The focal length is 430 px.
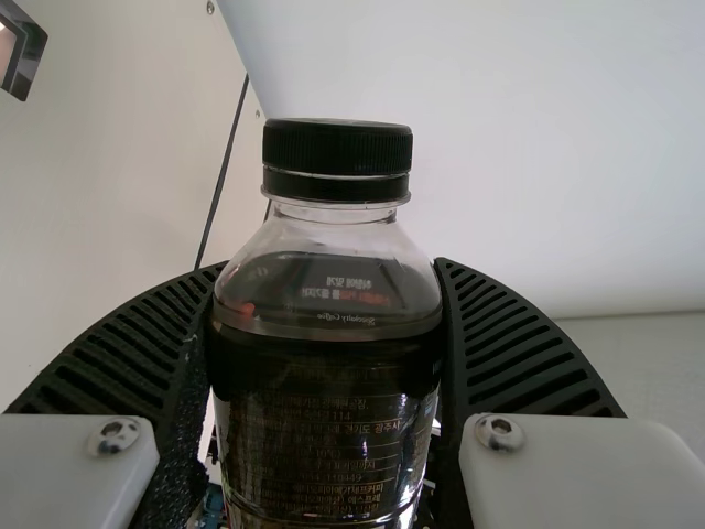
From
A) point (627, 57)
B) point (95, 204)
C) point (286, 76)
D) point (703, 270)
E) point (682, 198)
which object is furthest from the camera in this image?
point (703, 270)

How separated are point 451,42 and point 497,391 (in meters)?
0.589

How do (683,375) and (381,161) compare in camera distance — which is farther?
(683,375)

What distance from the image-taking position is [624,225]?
0.888 metres

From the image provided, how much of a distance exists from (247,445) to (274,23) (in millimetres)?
615

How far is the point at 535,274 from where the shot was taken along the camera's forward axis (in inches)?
45.39

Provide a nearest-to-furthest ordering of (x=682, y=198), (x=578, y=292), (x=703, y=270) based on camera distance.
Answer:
(x=682, y=198) < (x=703, y=270) < (x=578, y=292)

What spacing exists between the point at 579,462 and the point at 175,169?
21.40 inches

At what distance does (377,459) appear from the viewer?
9.9cm

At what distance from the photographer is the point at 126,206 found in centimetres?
44.4

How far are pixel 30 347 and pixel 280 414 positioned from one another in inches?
14.31

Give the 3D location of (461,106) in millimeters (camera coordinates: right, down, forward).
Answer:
(168, -235, 667)

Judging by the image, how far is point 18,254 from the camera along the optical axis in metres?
0.323

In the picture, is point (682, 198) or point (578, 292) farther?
point (578, 292)

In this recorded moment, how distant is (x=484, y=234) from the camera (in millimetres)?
992

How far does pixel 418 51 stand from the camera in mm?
594

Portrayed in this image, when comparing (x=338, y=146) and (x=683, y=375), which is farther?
(x=683, y=375)

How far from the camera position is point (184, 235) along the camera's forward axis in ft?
1.881

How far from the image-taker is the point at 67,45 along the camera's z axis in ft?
1.069

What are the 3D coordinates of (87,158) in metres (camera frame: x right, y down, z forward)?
(-0.233, -0.087, 0.373)

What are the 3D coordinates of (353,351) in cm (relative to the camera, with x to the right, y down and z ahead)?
(0.0, 2.0, 9.1)

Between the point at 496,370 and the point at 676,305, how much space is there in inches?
57.61

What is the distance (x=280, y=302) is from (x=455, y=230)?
3.089ft
